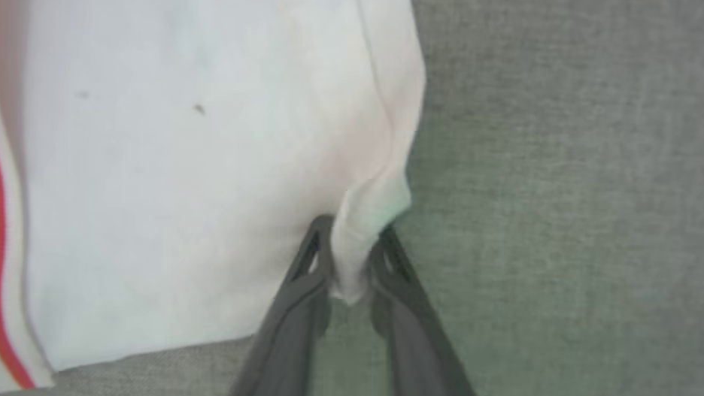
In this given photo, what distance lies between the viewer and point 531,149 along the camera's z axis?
86mm

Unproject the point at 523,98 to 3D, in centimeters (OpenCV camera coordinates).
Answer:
(3.9, -2.3, 8.4)

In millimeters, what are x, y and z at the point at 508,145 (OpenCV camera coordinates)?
(37, -12, 86)

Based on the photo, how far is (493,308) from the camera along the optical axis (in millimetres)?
94

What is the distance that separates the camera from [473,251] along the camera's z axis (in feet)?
0.30

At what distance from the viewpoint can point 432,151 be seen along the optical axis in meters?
0.09

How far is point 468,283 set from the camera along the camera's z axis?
0.304 ft

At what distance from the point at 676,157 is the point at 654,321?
4.3cm

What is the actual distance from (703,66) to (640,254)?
0.149 feet

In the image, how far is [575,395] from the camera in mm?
97

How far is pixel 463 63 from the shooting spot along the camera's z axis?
83 millimetres

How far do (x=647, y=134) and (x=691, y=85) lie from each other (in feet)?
0.05

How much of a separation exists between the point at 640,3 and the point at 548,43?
21 mm

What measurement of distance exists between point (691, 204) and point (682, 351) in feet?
0.13

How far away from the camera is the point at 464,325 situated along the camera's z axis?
3.73 inches

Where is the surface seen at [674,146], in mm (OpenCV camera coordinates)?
(76, -12, 85)

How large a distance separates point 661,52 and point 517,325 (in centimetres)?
7.2

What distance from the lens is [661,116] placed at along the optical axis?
0.08 metres
